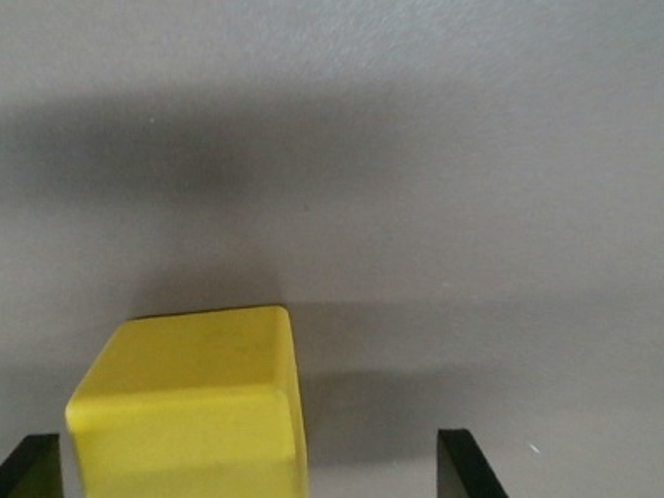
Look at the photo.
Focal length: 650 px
Prompt: How far off is the spot at 418,420 from whoever took this picture?
Response: 7.8in

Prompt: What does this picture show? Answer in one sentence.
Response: A yellow block sits on a plain grey surface with soft shadows around it, and two dark gripper tips show at the bottom edge.

Prompt: What's the depth to the yellow block @ 198,468?
Response: 5.8in

Prompt: Checking: how far is the spot at 331,285 from my camera right now?
Response: 7.3in

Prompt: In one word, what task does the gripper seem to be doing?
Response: Grasping

Prompt: Depth of the spot at 86,94 from the viewer?
Response: 6.6in

